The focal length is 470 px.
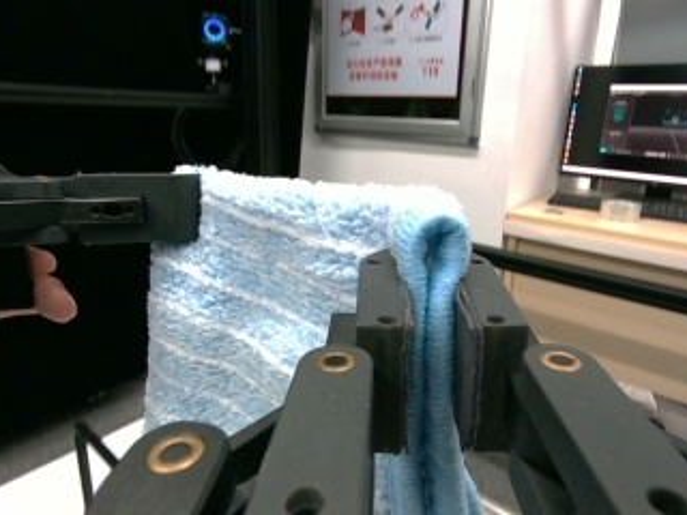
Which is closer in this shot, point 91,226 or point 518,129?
point 91,226

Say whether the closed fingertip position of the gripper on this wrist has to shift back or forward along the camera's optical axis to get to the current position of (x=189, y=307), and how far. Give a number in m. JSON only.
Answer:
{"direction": "forward", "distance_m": 0.067}

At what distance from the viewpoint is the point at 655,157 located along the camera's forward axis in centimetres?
136.4

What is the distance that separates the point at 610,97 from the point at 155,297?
163.2 cm

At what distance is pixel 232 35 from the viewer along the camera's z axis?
4.547ft

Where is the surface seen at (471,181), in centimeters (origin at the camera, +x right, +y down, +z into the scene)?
(37.3, -22.2, 133.0)

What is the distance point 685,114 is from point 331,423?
1654 millimetres

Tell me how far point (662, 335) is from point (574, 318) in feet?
0.711

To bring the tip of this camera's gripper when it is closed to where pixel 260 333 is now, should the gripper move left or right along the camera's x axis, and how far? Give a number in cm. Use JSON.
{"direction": "left", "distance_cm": 4.7}

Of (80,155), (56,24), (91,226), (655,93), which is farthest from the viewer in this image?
(655,93)

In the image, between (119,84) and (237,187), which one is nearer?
(237,187)

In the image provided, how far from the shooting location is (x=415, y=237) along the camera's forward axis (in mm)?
88

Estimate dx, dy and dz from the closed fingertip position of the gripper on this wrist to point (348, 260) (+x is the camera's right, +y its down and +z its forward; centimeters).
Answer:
(-1.6, -0.8, 2.2)

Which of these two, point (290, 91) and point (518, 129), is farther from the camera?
point (290, 91)

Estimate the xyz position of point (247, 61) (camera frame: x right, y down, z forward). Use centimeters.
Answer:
(-27.6, -57.5, 138.6)

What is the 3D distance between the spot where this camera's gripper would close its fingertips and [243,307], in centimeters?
8.3

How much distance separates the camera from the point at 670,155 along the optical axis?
133.5 cm

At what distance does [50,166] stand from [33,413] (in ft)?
2.268

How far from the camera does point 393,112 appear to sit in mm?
1444

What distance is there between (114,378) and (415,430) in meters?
1.622

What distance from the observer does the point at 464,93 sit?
1275mm

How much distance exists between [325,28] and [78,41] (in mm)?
732

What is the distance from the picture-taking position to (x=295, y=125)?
1.456 m

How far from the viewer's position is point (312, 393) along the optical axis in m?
0.060

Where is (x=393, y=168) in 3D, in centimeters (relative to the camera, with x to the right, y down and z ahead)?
(16.5, -28.7, 149.4)

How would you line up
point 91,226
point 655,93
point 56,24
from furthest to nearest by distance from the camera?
point 655,93
point 56,24
point 91,226

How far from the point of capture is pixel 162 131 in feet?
4.543
